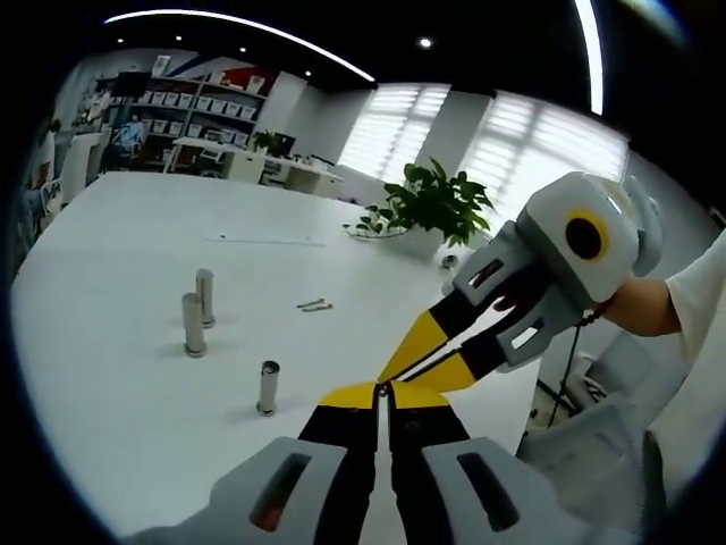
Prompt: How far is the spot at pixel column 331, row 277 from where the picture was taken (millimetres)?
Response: 456 millimetres

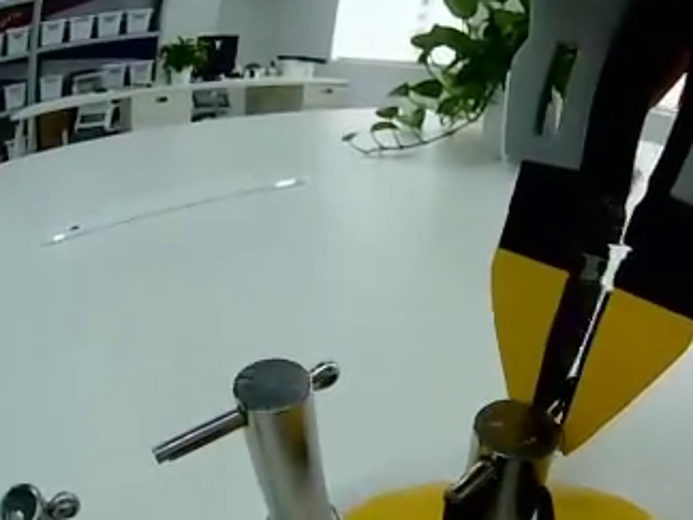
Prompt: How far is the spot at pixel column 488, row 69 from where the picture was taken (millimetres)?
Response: 634 millimetres

